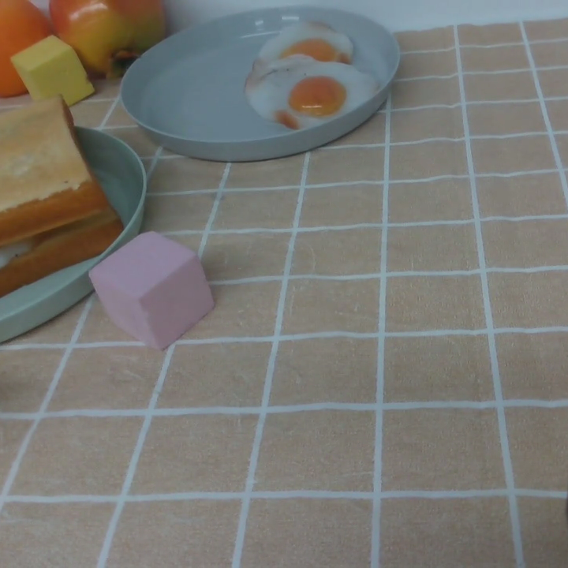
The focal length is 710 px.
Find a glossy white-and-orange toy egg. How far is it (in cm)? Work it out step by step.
Pixel: (303, 91)
Edges: (254, 108), (358, 69)
Size in pixels = sqrt((358 - 254)^2 + (108 - 69)^2) = 111 px
Physical size ≈ 7.5 cm
Distance from the camera = focal length * physical size / size in pixels = 710 * 7.5 / 111 = 48.0 cm
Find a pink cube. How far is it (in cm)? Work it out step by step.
Pixel: (148, 278)
Edges: (124, 245), (185, 332)
Size in pixels = sqrt((185 - 124)^2 + (332 - 245)^2) = 106 px
Physical size ≈ 4.8 cm
Distance from the camera = focal length * physical size / size in pixels = 710 * 4.8 / 106 = 32.2 cm
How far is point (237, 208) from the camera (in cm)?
40.3
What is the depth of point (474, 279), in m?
0.338
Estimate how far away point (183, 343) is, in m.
0.328
